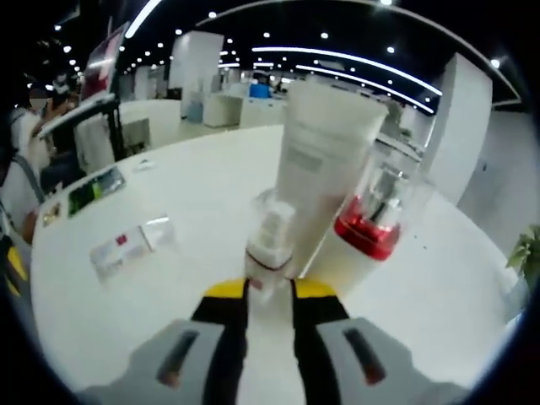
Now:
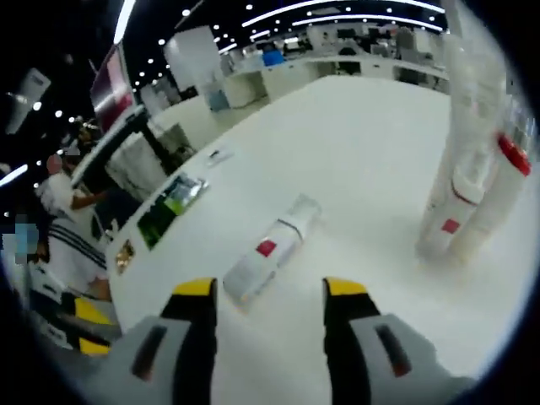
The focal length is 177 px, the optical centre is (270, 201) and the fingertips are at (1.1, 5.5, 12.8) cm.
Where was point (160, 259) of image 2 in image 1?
[71, 227]
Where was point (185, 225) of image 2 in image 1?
[95, 209]
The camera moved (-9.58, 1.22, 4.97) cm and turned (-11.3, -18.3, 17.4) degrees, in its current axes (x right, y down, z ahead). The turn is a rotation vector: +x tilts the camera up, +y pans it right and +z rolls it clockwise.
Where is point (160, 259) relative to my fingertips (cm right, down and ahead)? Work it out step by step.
Same point in image 1: (71, 227)
Lens distortion: too large to triangulate
Depth: about 21.0 cm
Right of the camera: about -15.9 cm
Down from the camera: about 8.4 cm
Offset = (right, down, depth) - fingertips = (-15.9, 8.4, 21.0) - (1.1, 5.5, 12.8) = (-17.0, 2.9, 8.2) cm
Between the fingers? no
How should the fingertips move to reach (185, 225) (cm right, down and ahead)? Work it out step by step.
Same point in image 1: (95, 209)
Lens distortion: too large to triangulate
Depth: about 24.2 cm
Right of the camera: about -12.8 cm
Down from the camera: about 3.7 cm
Offset = (right, down, depth) - fingertips = (-12.8, 3.7, 24.2) - (1.1, 5.5, 12.8) = (-13.9, -1.8, 11.4) cm
Between the fingers? no
